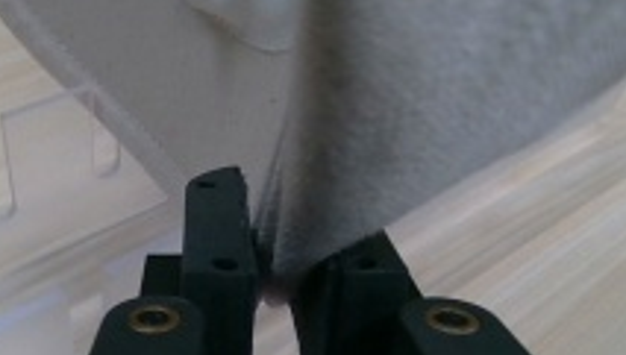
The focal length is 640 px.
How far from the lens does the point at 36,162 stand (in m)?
0.19

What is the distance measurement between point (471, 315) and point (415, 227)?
0.597ft

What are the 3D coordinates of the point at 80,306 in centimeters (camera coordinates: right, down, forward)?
(-8.0, 4.4, 20.8)

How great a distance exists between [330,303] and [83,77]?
12.8 centimetres

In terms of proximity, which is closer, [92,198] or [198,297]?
[198,297]

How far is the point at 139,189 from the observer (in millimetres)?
231

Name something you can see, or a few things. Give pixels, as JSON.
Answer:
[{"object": "clear slotted plastic stand", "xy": [16, 239]}, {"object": "cap", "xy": [489, 24]}]

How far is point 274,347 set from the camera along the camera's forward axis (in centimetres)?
21.3

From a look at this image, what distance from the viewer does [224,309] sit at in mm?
81

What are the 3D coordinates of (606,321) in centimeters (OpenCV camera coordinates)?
(10.7, 5.3, 24.6)

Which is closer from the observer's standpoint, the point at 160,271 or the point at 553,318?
the point at 160,271

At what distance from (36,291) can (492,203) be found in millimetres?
186

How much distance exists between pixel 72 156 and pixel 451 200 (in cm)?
15.6

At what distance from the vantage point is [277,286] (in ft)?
0.33

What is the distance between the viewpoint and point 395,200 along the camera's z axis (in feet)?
0.30

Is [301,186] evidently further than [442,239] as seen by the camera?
No

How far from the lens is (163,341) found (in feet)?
0.23

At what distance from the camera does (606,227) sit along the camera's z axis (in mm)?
280
